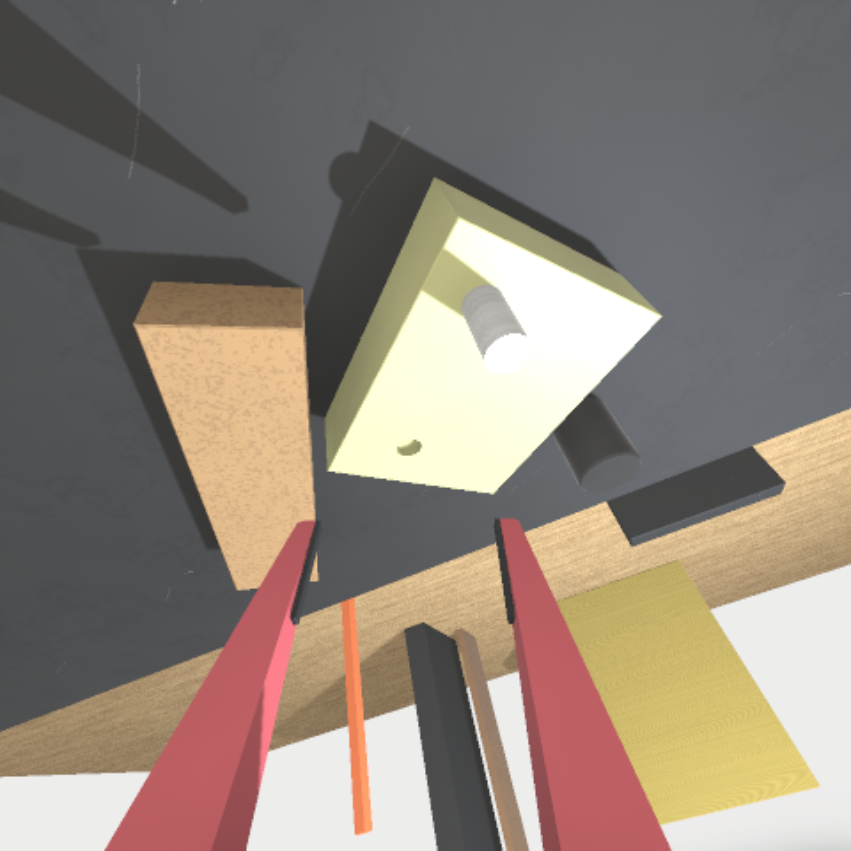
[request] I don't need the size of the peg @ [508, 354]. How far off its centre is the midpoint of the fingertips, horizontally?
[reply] 53 millimetres
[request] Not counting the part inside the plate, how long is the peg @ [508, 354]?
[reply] 33 millimetres
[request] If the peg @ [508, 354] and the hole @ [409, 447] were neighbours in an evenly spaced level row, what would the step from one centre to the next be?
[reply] 89 millimetres
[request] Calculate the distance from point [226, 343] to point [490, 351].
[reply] 104 millimetres
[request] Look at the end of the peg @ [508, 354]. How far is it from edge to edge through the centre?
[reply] 17 millimetres
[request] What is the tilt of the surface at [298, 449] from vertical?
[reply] 89°
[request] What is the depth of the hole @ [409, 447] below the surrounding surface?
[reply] 5 millimetres
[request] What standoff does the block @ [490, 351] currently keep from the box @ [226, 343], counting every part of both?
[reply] 9 millimetres
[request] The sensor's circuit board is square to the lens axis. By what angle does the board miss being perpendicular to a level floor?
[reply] 42°
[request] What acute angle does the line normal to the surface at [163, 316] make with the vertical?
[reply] 89°
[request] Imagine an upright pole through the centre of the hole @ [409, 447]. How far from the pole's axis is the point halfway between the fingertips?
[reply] 52 millimetres
